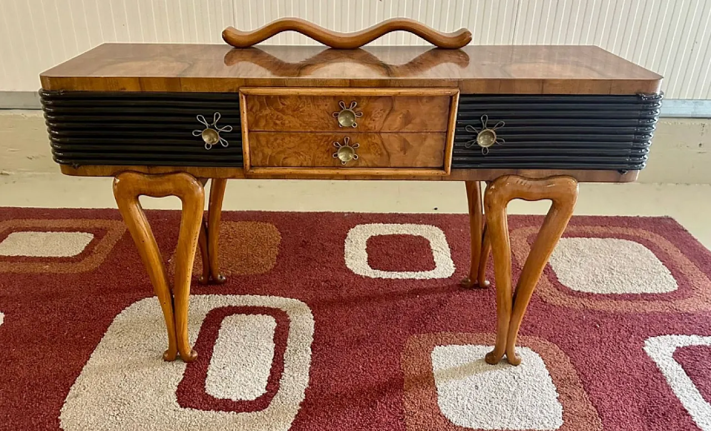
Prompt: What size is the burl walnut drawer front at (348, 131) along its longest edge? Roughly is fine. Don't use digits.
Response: Fifty-one centimetres.

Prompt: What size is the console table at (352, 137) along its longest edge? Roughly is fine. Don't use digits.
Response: One hundred forty-six centimetres.

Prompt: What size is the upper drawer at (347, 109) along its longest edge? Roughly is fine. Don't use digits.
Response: Forty-nine centimetres.

